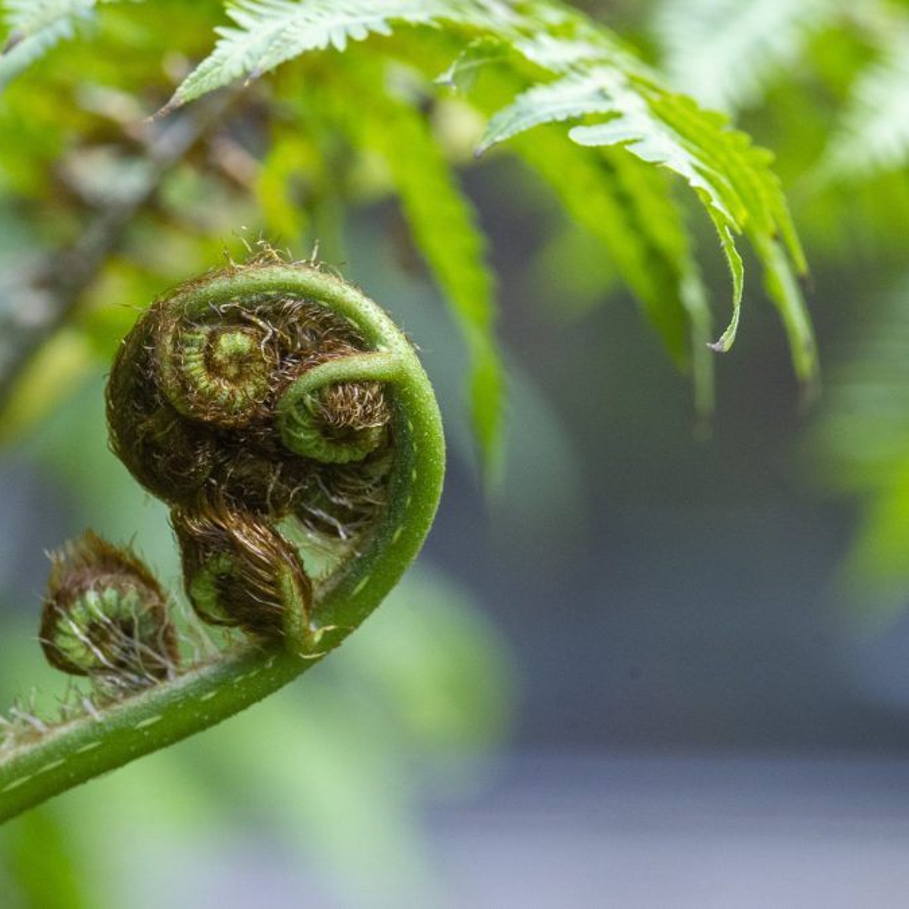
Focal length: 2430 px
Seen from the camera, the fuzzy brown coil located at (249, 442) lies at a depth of 11.5 inches.
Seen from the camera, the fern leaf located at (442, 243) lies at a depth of 15.2 inches.
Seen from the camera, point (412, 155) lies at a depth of 15.8 inches.
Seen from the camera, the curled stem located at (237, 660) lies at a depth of 11.5 inches.
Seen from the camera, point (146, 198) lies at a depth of 18.5 inches.
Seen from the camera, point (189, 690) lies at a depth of 11.4 inches.
